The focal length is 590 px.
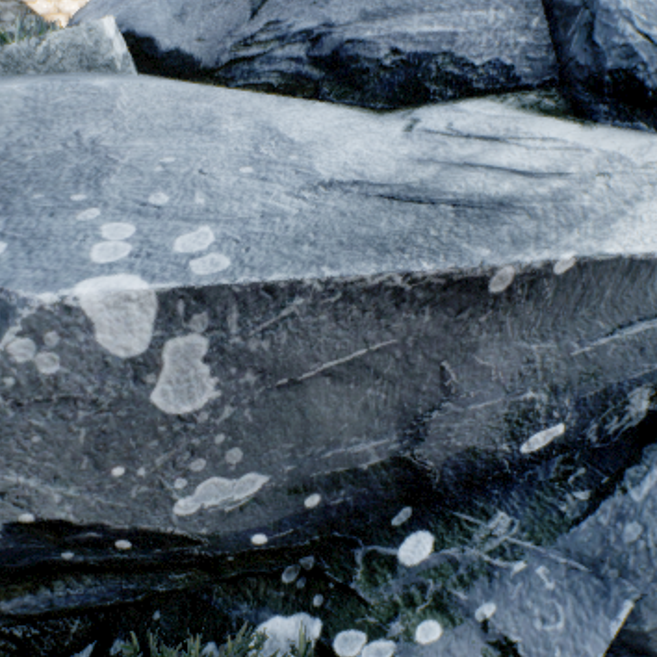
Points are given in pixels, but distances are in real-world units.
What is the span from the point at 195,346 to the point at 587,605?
2163 millimetres

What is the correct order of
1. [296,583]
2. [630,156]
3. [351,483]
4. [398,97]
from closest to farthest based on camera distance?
1. [351,483]
2. [630,156]
3. [296,583]
4. [398,97]

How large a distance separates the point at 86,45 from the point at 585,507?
3.47 m

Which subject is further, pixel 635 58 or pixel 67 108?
pixel 635 58

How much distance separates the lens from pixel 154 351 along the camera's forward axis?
183 cm

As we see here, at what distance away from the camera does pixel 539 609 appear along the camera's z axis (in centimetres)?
289

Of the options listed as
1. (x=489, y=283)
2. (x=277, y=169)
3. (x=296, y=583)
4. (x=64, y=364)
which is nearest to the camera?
(x=64, y=364)

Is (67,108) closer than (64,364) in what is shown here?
No

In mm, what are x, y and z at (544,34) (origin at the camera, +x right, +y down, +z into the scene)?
(1176, -1668, 3531)

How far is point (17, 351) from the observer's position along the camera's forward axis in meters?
1.64

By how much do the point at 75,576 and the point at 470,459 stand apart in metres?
1.88

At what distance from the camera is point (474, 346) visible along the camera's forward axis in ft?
7.67

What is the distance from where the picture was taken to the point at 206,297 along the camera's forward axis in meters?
1.76

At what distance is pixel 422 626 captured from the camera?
2861 millimetres

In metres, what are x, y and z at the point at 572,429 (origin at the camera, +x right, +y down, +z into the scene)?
(1.05, 0.44, 2.90)

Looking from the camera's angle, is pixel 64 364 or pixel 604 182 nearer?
pixel 64 364

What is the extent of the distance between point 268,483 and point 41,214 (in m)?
1.39

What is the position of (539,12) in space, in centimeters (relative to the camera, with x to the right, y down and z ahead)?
(116, -182, 357)

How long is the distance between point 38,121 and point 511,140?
2.18m

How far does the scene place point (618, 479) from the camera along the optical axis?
2.98 m

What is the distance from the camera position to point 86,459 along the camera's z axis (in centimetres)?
203

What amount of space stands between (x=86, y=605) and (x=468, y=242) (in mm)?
2407

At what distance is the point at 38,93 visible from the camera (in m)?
2.54
